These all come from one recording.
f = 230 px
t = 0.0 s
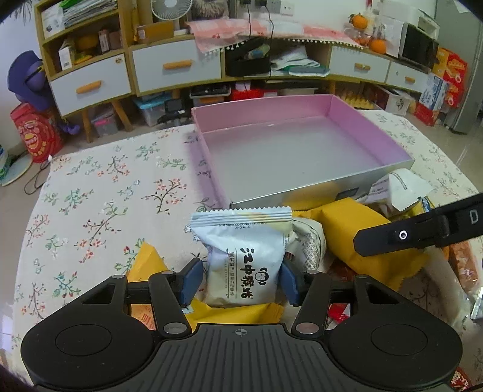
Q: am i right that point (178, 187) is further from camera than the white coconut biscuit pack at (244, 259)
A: Yes.
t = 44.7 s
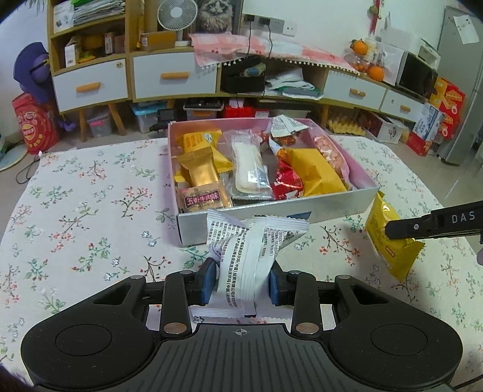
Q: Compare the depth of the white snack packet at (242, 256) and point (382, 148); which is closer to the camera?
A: The white snack packet at (242, 256).
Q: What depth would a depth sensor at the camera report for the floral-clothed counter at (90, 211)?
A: About 236 mm.
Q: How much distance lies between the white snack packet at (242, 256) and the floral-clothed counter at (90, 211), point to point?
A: About 218 mm.
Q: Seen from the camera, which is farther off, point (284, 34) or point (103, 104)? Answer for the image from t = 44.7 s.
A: Point (284, 34).
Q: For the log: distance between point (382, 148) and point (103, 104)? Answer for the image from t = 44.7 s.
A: About 1099 mm.
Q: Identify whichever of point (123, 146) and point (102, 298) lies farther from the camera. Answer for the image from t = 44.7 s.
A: Point (123, 146).
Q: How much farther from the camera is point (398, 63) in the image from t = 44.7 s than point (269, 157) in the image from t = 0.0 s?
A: 601 mm.
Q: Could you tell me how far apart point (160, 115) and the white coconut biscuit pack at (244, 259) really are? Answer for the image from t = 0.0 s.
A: About 987 mm.
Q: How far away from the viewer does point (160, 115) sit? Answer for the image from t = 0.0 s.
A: About 921 mm.
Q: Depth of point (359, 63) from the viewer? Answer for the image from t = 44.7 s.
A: About 1040 mm.
